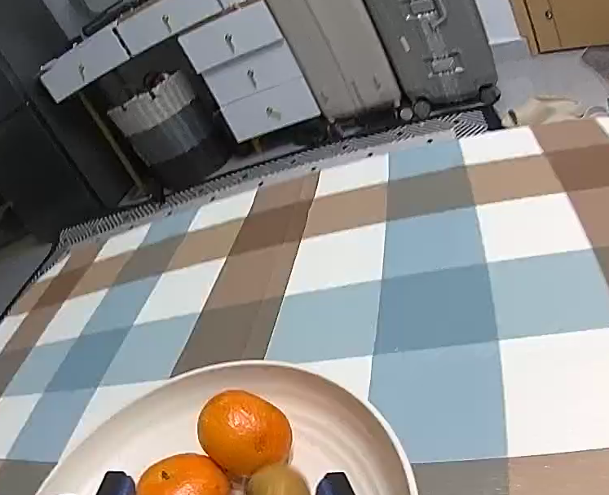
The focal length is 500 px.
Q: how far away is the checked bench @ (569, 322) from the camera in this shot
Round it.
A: I'd say 22 cm.
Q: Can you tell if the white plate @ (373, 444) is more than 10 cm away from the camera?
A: yes
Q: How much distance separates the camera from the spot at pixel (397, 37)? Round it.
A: Looks like 156 cm.
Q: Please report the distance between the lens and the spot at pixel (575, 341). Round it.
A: I'd estimate 21 cm.
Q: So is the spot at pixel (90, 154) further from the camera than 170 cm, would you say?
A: yes
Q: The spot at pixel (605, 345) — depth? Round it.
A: The camera is 20 cm from the spot at pixel (605, 345).
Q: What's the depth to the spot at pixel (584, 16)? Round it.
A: Somewhere near 174 cm.
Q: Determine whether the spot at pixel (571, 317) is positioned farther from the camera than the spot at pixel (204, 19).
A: no
